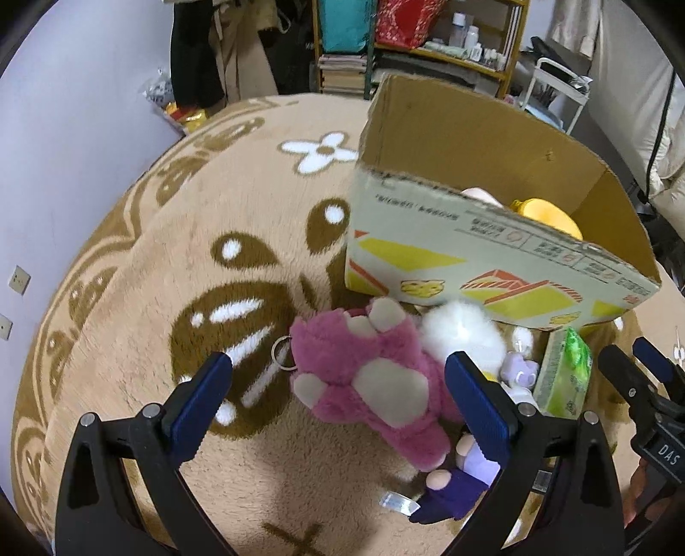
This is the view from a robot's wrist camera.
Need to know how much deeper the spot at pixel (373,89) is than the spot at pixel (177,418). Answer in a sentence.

Along the optical axis, the spot at pixel (373,89) is offset behind the spot at pixel (177,418) by 0.73 metres.

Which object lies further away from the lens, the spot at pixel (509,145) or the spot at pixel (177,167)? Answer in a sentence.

Of the spot at pixel (509,145) and the spot at pixel (177,167), the one sitting further away is the spot at pixel (177,167).

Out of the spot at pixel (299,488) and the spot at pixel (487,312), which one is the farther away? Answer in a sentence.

Between the spot at pixel (299,488) and the spot at pixel (487,312), the greater distance from the camera belongs to the spot at pixel (487,312).

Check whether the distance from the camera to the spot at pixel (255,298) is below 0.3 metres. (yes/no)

yes

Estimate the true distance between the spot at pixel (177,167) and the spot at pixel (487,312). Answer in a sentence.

As the crow flies, the spot at pixel (177,167) to the spot at pixel (487,312) is 0.40 metres.

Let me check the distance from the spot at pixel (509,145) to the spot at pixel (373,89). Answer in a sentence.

distance from the spot at pixel (509,145) to the spot at pixel (373,89) is roughly 0.84 metres

